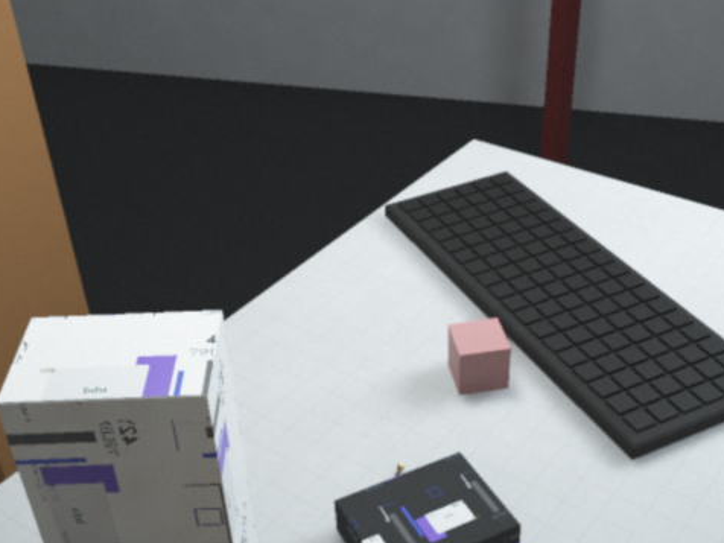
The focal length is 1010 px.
Prompt: Please report the distance between the lens and the keyboard at (584, 314). I need it in centimetres. Leave out the unit.
Response: 76.5

Prompt: Report the depth value at the surface at (511, 180). I need it in centimetres. Leave out the unit.
Response: 94.0

Prompt: Report the depth value at the box at (136, 470). I need it in centimetres. Leave out the unit.
Response: 48.7

Prompt: Tell me the distance from the viewpoint to the surface at (689, 377). I need it in centimetres. Leave out the unit.
Response: 69.9

